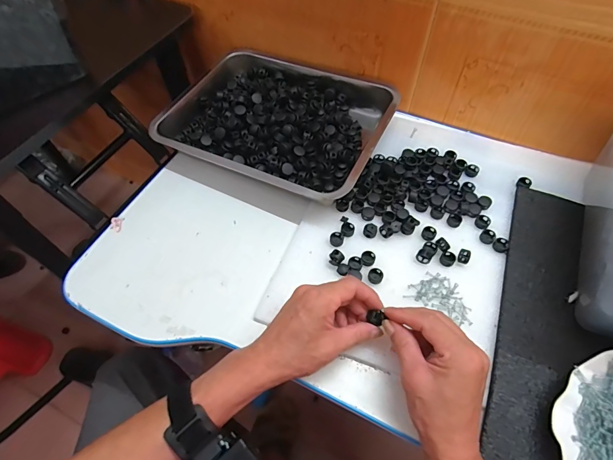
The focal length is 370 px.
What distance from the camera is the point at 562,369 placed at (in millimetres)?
363

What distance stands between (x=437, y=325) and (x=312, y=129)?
1.081ft

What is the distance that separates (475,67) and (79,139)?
4.421ft

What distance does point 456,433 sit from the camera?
0.301 meters

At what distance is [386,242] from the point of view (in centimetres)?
45.3

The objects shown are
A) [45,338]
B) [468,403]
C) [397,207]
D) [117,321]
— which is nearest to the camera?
[468,403]

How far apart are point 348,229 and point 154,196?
27.8 cm

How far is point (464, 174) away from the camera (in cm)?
51.0

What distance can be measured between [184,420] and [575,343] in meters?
0.388

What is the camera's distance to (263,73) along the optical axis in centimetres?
61.3

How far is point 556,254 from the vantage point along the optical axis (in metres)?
0.435

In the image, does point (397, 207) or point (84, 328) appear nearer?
point (397, 207)

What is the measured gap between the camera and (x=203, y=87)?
595 mm

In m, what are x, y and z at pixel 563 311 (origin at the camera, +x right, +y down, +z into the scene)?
(0.276, 0.088, 0.396)

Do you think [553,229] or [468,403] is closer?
[468,403]

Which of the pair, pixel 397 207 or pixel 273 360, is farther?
pixel 397 207

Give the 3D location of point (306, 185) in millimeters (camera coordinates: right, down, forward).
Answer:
(0, -60, 493)

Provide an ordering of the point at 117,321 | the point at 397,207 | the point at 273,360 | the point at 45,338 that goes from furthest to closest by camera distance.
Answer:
the point at 45,338
the point at 397,207
the point at 117,321
the point at 273,360

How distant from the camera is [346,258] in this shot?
43.7cm

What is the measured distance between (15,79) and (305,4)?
396mm

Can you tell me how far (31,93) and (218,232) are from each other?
29.6 centimetres

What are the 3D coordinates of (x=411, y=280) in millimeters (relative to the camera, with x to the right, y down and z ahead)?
(123, 59, 428)

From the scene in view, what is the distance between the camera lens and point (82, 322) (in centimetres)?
112.8
